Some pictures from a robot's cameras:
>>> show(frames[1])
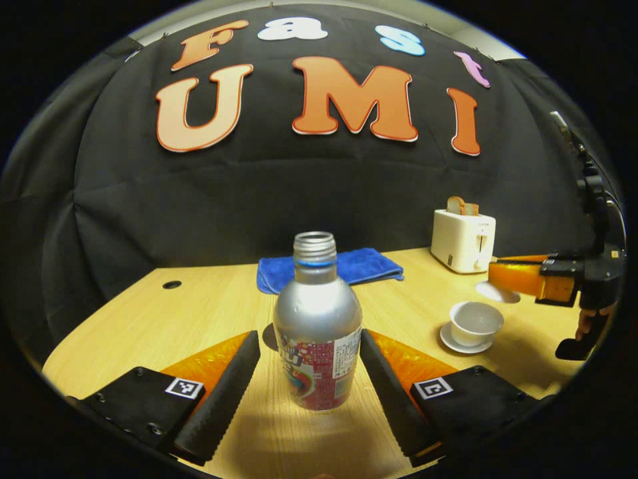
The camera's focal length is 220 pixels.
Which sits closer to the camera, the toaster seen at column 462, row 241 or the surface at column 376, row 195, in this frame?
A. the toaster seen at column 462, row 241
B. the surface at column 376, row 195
A
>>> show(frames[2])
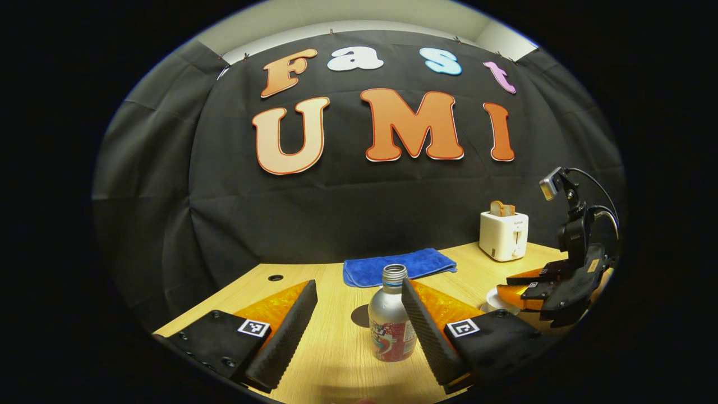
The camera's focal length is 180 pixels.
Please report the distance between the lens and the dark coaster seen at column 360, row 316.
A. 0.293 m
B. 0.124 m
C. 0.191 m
A
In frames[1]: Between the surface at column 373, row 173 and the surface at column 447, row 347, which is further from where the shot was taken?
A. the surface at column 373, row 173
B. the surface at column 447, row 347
A
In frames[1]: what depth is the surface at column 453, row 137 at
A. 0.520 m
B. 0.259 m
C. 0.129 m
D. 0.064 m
A
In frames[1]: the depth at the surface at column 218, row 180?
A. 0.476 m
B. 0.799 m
A
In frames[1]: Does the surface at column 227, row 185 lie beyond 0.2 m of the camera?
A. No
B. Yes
B
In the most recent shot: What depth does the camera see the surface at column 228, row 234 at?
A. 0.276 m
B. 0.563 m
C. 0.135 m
B
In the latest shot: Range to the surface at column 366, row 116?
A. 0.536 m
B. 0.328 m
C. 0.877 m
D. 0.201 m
A
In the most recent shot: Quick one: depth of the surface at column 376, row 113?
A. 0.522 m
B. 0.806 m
A
